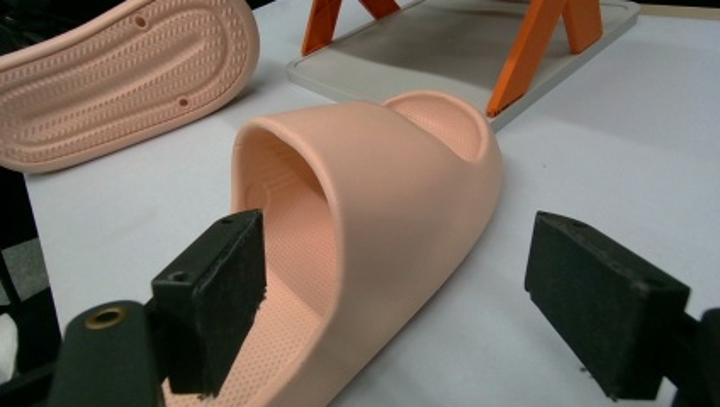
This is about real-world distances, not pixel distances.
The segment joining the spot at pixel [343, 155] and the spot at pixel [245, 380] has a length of 10.3 cm.
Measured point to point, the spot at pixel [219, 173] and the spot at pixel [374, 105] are 15.8 cm apart.
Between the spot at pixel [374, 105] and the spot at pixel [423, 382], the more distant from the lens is the spot at pixel [374, 105].
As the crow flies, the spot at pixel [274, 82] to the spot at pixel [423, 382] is 33.7 cm.
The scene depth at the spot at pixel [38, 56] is 28.3 cm.
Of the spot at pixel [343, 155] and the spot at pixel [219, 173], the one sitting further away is the spot at pixel [219, 173].
